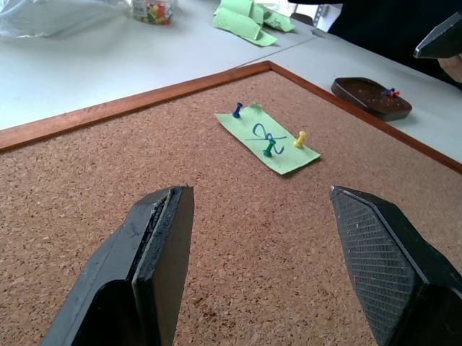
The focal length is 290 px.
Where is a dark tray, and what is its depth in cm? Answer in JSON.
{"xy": [353, 91], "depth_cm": 33.7}
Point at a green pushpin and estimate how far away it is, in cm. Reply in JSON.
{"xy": [269, 149], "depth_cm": 22.1}
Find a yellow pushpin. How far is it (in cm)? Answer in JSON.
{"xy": [300, 139], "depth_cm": 24.0}
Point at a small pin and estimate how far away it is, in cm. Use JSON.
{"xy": [390, 91], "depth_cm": 37.0}
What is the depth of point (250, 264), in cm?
15.0
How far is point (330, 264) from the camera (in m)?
0.16
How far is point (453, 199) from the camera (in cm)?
23.7
